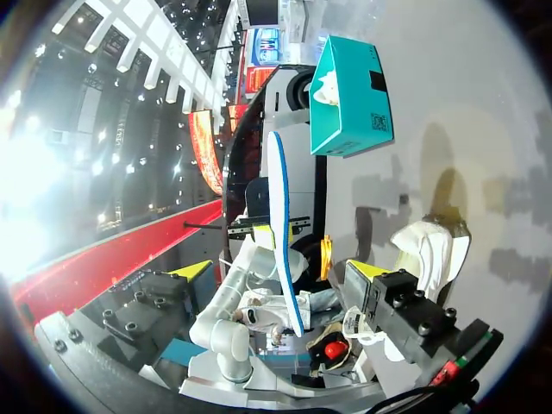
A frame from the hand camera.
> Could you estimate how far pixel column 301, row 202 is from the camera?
The camera is 2.75 meters from pixel column 301, row 202.
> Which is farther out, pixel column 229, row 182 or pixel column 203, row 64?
My answer is pixel column 203, row 64.
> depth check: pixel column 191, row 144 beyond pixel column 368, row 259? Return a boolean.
True
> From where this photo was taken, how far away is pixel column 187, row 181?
Roughly 6.34 meters.
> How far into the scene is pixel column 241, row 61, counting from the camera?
About 5.87 meters from the camera.
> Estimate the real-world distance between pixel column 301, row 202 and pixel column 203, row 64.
The distance is about 7.36 meters.
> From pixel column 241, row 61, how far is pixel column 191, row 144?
That's roughly 4.03 meters.
